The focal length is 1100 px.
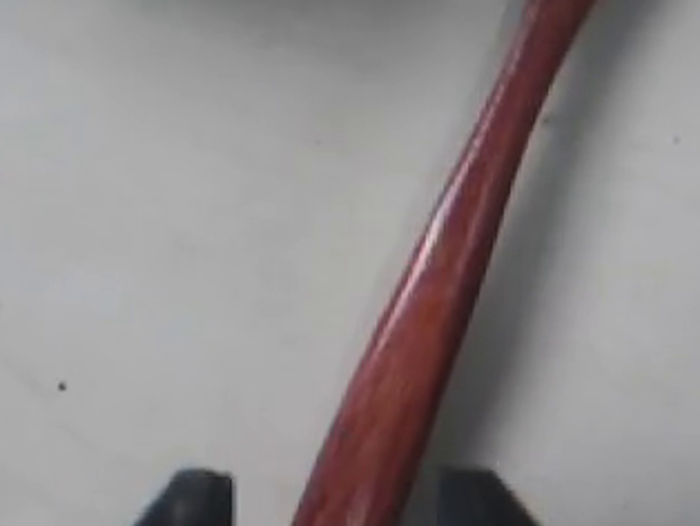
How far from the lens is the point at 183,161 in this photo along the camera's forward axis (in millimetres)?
168

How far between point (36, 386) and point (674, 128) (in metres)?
0.105

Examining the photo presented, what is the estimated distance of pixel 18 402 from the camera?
171 mm

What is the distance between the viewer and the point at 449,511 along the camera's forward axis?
4.25 inches

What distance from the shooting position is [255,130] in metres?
0.167

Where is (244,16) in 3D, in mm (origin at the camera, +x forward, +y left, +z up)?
(166, 16, 37)

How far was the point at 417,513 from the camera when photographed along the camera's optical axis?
0.169 m

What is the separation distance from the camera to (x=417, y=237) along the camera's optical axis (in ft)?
0.547

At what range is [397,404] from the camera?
161mm

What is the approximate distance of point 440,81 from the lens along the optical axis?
0.542ft

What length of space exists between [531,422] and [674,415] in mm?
21

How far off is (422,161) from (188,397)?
5.1cm

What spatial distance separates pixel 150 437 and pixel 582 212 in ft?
0.245

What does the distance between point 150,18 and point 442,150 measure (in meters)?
0.049

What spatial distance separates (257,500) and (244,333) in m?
0.026

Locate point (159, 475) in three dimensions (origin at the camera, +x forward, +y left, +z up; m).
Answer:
(0.171, 0.030, -0.033)

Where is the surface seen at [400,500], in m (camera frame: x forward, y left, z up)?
(0.164, -0.007, -0.035)

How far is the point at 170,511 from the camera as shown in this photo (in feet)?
0.337
